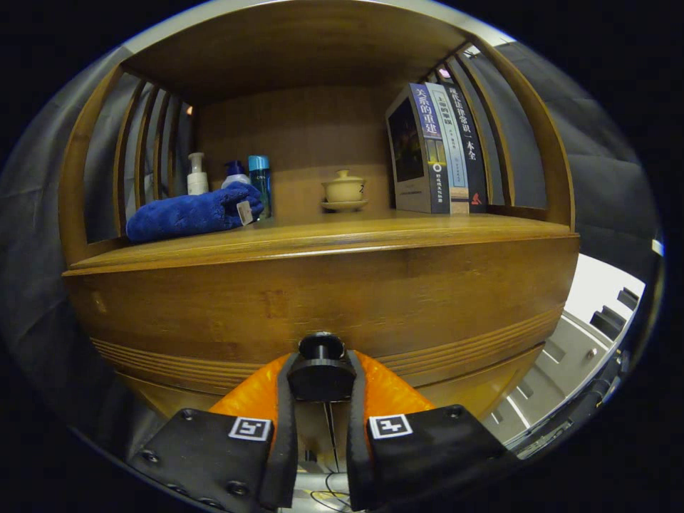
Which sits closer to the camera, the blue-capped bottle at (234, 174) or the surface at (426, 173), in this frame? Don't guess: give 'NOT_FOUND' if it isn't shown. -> the surface at (426, 173)
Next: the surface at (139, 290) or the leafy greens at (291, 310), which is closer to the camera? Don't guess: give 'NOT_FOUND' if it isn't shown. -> NOT_FOUND
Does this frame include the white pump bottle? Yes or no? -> yes
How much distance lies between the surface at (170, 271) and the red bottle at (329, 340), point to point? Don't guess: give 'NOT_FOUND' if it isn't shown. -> NOT_FOUND
